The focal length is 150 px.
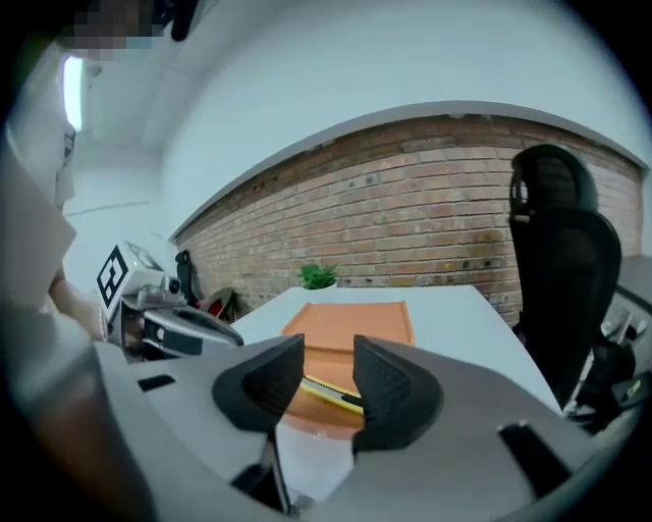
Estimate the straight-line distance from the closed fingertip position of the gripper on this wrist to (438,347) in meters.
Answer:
0.31

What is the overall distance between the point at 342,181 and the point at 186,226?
2.17m

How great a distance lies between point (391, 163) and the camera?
58.1 centimetres

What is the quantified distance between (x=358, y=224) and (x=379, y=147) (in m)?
0.37

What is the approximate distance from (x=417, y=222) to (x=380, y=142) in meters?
0.40

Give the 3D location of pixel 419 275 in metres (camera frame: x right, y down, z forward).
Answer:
(0.415, 0.068, 0.644)

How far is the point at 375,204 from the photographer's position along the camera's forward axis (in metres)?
0.66

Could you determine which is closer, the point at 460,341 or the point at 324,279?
the point at 460,341

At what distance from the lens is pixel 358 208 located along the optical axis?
0.69 m

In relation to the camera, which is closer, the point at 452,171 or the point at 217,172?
the point at 452,171

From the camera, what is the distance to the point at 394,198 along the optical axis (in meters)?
0.62

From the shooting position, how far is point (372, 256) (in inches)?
28.30

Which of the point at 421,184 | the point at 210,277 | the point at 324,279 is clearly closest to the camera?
the point at 324,279

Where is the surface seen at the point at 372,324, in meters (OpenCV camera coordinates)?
(0.085, 0.124, 0.280)

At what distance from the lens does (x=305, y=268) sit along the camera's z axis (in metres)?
0.51

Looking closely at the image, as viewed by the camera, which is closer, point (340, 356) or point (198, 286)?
point (340, 356)

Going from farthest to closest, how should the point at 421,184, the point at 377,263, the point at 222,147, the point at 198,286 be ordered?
the point at 198,286 → the point at 222,147 → the point at 377,263 → the point at 421,184

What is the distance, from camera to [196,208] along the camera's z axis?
1127 millimetres

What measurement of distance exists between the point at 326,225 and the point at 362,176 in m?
0.30

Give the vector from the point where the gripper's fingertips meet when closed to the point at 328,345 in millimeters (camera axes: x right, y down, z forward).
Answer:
(7, 94, 142)

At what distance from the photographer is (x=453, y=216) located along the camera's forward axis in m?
0.53

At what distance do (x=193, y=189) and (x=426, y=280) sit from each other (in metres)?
1.95

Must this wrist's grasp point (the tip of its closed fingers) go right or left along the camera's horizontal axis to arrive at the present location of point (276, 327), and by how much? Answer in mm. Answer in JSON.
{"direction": "left", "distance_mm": 154}

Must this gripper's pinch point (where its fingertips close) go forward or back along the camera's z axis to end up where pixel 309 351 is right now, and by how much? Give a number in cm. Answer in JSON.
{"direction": "forward", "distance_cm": 17.5}

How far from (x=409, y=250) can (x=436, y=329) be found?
0.41 metres

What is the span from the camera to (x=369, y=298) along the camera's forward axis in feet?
1.80

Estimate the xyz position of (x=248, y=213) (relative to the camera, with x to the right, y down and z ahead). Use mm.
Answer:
(-585, -345, 1017)
